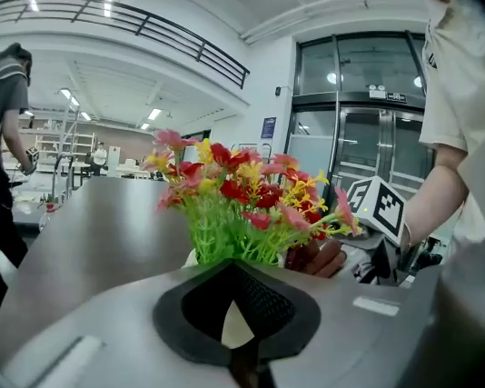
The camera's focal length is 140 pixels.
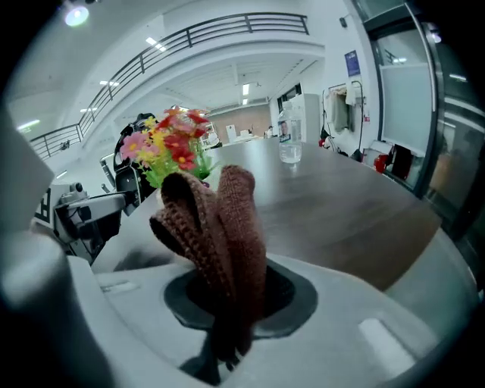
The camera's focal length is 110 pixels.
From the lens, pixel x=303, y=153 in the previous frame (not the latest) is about 8.3 feet away.
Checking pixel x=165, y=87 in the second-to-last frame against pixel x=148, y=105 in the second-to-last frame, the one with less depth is pixel x=165, y=87 in the second-to-last frame.
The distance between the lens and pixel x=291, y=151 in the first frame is 8.9 feet.
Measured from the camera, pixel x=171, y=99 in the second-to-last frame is 9.8 feet away.
